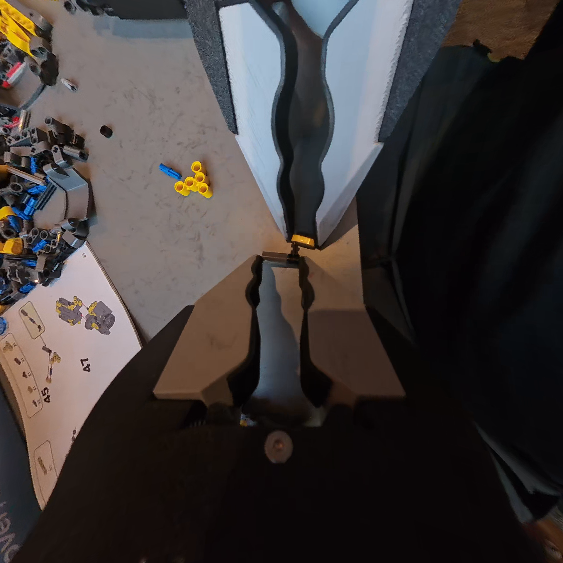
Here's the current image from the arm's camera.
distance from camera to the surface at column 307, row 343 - 3.1 inches
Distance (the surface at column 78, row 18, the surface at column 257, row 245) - 9.5 inches
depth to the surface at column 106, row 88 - 7.3 inches
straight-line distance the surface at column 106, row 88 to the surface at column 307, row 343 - 9.8 inches
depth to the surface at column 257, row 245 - 6.3 inches
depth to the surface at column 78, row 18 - 7.5 inches
